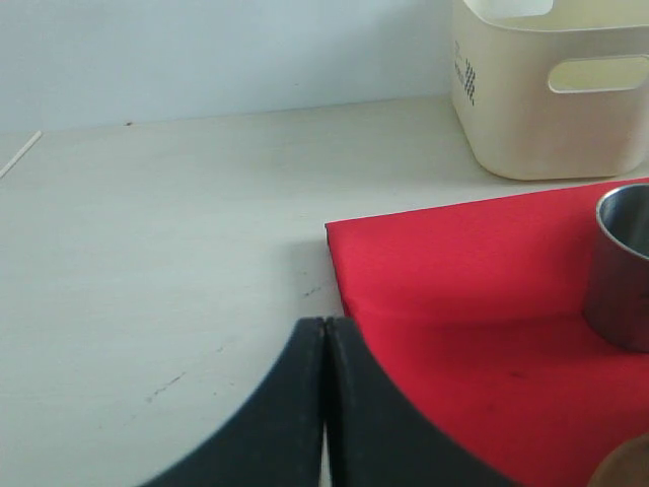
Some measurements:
[request] How much farther from the viewer is pixel (300, 206) than pixel (225, 275)? (Unit: inches)
[reply] by 2.9 in
[request] Depth reading at the cup? (Unit: inches)
[reply] 11.1 in or so.
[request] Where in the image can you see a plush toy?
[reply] I'd need a view that shows the plush toy, and this one doesn't.
